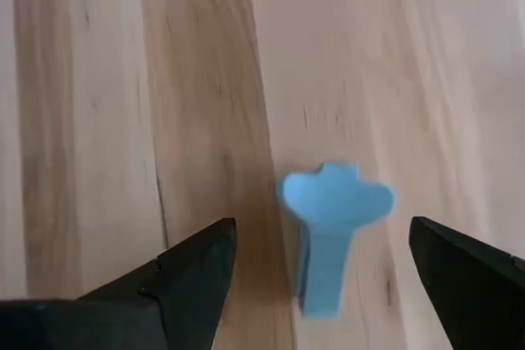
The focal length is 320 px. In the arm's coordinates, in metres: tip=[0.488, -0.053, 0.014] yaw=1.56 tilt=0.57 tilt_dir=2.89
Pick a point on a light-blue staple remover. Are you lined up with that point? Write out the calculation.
Light-blue staple remover: at (336, 202)
Going straight down, the gripper lands at: (329, 230)
Error right in the picture ≈ 0.001 m
Error up in the picture ≈ 0.009 m
Picture right, in the arm's axes = (cos(yaw), sin(yaw)) = (cos(1.56), sin(1.56)) = (0.011, 1.000)
Picture up, in the arm's axes = (-sin(yaw), cos(yaw)) = (-1.000, 0.011)
Move = error right × picture right + error up × picture up = 0.001 × (0.011, 1.000) + 0.009 × (-1.000, 0.011) = (-0.009, 0.001) m
Goal = tip + move = (0.488, -0.053) + (-0.009, 0.001) = (0.479, -0.052) m
Length of the move = √((-0.009)² + 0.001²) = 0.009 m
Lined up (within 0.02 m)? 0.009 < 0.02, so yes
